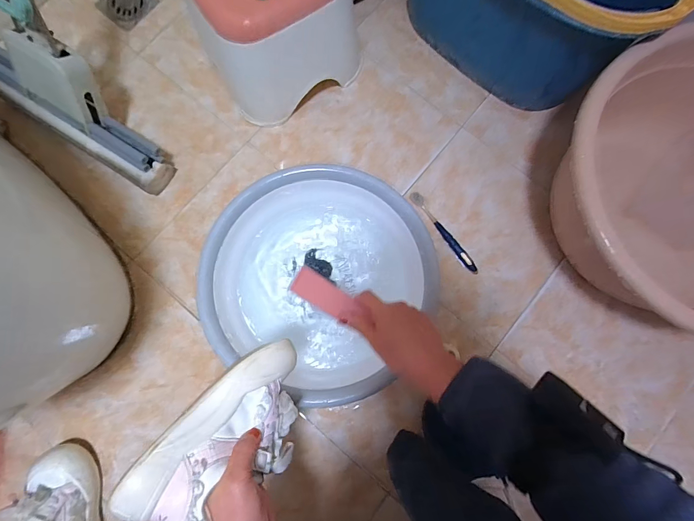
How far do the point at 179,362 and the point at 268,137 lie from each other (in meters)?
0.443

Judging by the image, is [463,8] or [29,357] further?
[463,8]

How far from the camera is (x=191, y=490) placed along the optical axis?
0.314 metres

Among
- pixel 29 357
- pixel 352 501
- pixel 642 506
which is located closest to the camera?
pixel 642 506

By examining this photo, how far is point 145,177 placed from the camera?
0.604 m

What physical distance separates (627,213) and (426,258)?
38.7 centimetres

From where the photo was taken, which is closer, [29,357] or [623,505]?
[623,505]

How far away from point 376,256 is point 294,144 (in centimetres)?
27.6

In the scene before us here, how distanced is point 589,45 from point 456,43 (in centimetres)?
23.0

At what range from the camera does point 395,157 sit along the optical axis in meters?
0.663

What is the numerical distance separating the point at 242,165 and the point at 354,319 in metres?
0.399

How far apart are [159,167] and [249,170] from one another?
0.501 ft

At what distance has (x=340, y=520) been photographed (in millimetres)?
558

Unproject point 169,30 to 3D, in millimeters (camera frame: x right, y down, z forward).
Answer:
(-363, -469, 708)

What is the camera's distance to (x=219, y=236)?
0.511 meters

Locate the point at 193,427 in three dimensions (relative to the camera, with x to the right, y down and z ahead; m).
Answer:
(-0.151, 0.164, 0.341)

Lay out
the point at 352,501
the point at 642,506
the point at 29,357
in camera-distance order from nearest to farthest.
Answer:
the point at 642,506
the point at 29,357
the point at 352,501

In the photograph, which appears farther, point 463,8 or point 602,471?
point 463,8

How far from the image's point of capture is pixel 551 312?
2.072 feet

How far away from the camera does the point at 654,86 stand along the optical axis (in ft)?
2.131

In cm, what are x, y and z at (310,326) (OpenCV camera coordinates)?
(-6.2, 11.1, 58.8)

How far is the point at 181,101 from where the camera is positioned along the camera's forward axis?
68.2 centimetres

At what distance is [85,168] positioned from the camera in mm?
659
